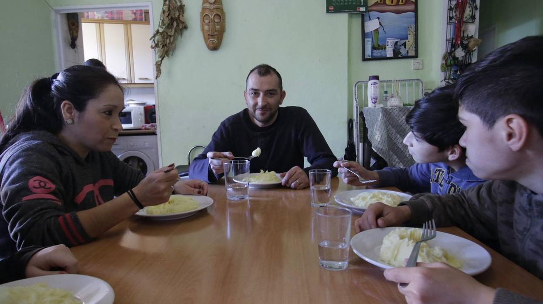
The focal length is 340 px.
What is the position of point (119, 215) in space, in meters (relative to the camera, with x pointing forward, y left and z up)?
(1.01, 0.45, -0.19)

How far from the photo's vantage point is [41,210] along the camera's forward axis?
94 centimetres

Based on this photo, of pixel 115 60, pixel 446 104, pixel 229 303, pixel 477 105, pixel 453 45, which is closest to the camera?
pixel 229 303

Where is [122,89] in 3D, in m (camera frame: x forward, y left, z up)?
(1.39, 0.61, 0.26)

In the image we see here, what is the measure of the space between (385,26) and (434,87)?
811 mm

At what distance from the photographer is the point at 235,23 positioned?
3568 millimetres

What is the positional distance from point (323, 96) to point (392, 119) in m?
0.86

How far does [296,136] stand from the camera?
7.39 feet

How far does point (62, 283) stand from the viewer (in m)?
0.65

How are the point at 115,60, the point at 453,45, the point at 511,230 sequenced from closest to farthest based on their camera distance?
the point at 511,230
the point at 453,45
the point at 115,60

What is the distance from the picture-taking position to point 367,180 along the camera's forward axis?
5.05 feet

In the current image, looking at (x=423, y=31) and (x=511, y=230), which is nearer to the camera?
(x=511, y=230)

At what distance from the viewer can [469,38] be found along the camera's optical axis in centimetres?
338

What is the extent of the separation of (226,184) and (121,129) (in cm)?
47

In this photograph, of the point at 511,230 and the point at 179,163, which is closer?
the point at 511,230

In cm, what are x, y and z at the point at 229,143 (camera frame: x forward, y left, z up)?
(224, 28, 5)

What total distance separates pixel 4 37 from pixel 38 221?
313cm

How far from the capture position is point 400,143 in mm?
2967

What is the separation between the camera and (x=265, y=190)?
1.55 metres

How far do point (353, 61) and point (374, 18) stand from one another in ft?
1.50

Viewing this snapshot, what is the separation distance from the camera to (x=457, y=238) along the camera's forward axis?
85 cm

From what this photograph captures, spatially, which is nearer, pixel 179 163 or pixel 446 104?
pixel 446 104

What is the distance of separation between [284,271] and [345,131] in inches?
120
